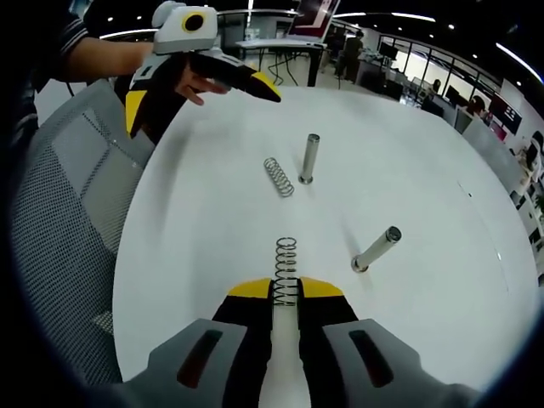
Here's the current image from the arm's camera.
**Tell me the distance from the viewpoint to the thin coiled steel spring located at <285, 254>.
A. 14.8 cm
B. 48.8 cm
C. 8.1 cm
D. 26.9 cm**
A

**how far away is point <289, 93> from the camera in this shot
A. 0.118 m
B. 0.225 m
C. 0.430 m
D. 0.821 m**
C

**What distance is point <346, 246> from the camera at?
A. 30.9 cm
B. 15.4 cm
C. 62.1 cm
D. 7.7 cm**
B

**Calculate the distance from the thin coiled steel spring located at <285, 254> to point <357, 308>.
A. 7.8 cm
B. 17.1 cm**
A

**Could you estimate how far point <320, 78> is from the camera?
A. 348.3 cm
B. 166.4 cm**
A

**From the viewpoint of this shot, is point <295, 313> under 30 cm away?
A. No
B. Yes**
B

